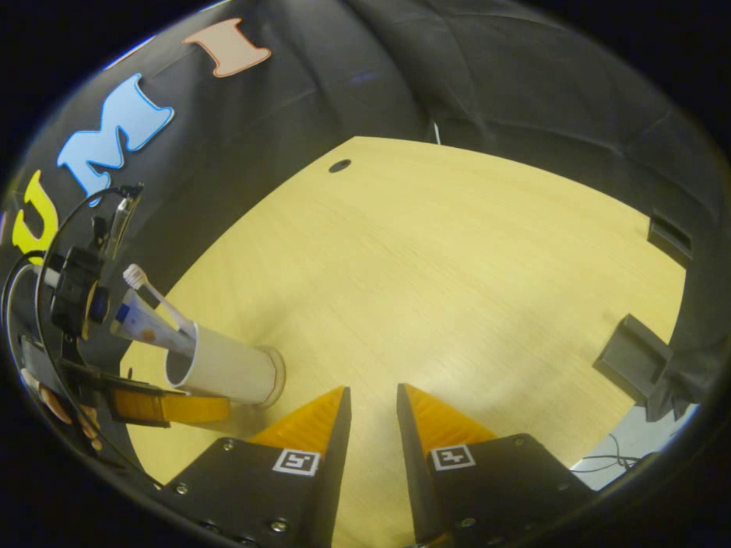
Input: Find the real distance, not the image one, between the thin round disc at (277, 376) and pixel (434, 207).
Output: 31.0 cm
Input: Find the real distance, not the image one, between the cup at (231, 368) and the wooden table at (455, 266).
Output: 25.2 cm
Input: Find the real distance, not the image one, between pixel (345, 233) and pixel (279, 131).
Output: 43.3 cm
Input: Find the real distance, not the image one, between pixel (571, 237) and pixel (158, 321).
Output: 41.5 cm
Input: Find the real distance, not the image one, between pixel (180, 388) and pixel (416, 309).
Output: 24.6 cm
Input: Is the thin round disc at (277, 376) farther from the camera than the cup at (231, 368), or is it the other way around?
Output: The thin round disc
